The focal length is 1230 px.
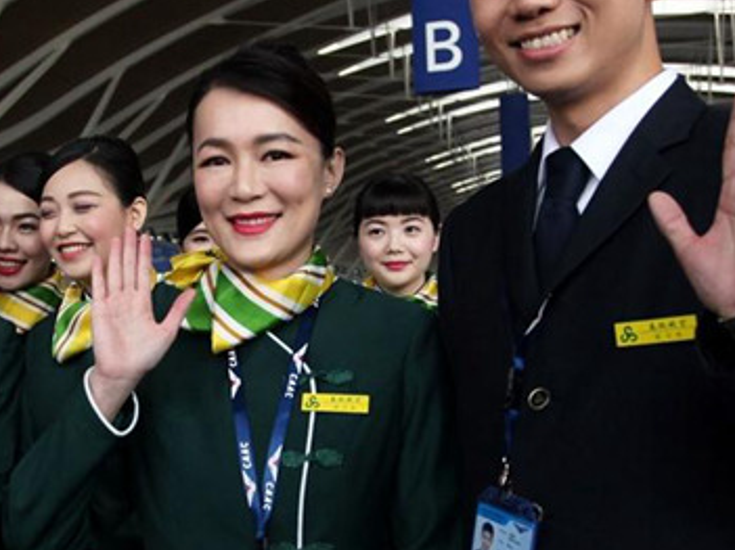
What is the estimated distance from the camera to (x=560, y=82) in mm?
1752

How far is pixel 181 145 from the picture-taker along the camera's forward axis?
39017 mm

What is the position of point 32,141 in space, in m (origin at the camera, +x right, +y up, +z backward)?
(-9.02, 3.63, -32.50)

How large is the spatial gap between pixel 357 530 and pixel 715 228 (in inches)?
34.3

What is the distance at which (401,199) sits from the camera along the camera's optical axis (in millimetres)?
5428

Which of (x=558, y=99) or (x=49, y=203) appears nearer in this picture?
(x=558, y=99)

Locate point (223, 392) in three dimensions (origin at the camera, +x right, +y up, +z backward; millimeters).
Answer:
(-255, -207, -2152)

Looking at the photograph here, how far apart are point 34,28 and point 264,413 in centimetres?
2501

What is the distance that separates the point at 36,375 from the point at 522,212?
1886 mm

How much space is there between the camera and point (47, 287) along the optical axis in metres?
4.11

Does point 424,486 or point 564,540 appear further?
point 424,486

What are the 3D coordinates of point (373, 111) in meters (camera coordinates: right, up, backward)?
(0.16, 6.00, -46.10)

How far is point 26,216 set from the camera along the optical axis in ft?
13.3

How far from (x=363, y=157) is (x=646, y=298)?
174 ft

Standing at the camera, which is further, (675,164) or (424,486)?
(424,486)

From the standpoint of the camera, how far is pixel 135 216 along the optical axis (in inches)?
135

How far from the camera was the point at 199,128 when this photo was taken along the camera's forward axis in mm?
2151

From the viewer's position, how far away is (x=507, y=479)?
1767 mm

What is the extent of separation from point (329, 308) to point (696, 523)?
76 centimetres

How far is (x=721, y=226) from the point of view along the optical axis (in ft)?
4.96

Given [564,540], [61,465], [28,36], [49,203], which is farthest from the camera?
[28,36]

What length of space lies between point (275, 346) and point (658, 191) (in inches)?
31.1

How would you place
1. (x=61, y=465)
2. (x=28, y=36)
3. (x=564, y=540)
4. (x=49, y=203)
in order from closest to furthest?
(x=564, y=540), (x=61, y=465), (x=49, y=203), (x=28, y=36)
